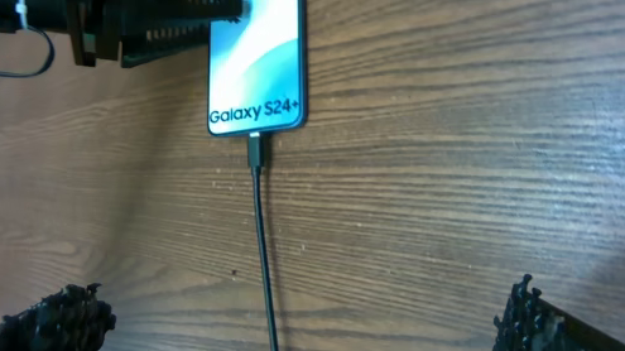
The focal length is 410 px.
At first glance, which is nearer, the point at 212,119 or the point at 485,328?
the point at 485,328

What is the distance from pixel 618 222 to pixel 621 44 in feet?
0.232

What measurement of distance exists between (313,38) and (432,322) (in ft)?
0.590

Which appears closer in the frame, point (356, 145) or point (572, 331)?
point (572, 331)

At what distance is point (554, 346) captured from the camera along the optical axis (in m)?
0.079

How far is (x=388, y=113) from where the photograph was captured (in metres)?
0.224

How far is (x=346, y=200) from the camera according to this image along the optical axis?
0.781 feet

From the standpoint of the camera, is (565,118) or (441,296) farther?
(441,296)

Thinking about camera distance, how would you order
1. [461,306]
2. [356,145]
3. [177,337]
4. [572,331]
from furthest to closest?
[177,337]
[356,145]
[461,306]
[572,331]

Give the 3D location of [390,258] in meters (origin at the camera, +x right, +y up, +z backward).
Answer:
(0.041, -0.043, -0.218)

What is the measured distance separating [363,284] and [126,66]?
21.6 cm

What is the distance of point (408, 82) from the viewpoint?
218mm

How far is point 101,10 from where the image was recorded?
8.89 inches

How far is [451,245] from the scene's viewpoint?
0.199 metres

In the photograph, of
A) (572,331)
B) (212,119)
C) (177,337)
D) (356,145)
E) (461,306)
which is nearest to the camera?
(572,331)

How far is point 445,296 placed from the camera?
0.199m

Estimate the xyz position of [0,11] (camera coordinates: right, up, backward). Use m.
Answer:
(-0.170, 0.089, -0.215)

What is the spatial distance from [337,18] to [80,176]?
0.372 meters

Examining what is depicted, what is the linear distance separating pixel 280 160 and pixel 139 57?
0.401 ft

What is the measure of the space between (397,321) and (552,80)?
13.6 cm

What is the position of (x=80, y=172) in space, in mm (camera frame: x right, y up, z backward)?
(-270, 4, -470)

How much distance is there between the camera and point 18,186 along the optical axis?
606 mm

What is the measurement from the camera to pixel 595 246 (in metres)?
0.164
